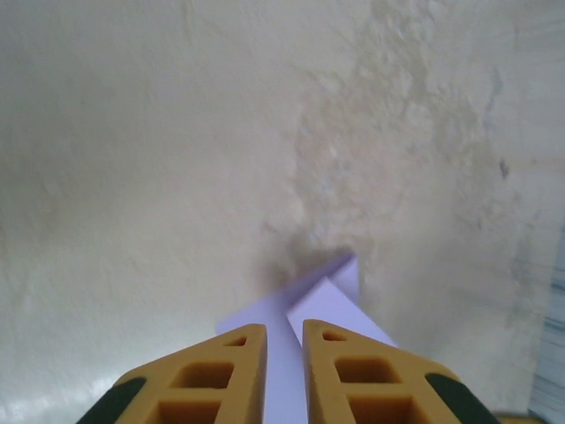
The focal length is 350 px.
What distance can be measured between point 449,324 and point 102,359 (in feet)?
1.03

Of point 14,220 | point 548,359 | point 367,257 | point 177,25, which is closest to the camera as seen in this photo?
point 14,220

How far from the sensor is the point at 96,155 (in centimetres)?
11.7

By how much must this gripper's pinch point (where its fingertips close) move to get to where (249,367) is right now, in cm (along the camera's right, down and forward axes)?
(-0.7, -0.3, -2.6)

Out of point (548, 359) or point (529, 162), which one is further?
point (548, 359)

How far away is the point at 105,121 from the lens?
0.383 feet

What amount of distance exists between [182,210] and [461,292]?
1.013 feet

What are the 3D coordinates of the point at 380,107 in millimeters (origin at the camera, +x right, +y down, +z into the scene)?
(63, -63, 213)

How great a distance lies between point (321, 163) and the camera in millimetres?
187

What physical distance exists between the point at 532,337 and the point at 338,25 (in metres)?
0.63

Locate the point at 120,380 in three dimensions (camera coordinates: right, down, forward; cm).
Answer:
(-3.0, 3.2, 6.4)

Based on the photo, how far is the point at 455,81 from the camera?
26.9 cm

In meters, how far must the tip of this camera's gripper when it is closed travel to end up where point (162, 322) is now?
0.07

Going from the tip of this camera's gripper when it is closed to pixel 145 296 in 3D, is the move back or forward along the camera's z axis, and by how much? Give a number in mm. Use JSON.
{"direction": "forward", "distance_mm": 41}

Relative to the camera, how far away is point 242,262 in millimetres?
162

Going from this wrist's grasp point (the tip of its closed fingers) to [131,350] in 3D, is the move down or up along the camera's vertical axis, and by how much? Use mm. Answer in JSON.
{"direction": "down", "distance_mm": 21}

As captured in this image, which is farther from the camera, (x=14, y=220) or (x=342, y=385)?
(x=14, y=220)

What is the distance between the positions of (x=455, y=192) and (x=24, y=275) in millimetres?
302

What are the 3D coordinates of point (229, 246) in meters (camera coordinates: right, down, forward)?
(-0.022, 0.017, 0.157)

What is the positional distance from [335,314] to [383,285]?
0.288 feet

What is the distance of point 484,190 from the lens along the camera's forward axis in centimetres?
33.8

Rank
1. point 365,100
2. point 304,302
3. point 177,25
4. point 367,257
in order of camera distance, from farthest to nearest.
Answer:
point 367,257, point 365,100, point 304,302, point 177,25

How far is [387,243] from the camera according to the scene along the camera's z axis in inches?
9.41

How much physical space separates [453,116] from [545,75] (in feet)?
0.77

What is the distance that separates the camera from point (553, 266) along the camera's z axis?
1.924ft

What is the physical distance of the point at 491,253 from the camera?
0.38 metres

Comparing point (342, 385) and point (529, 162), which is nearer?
point (342, 385)
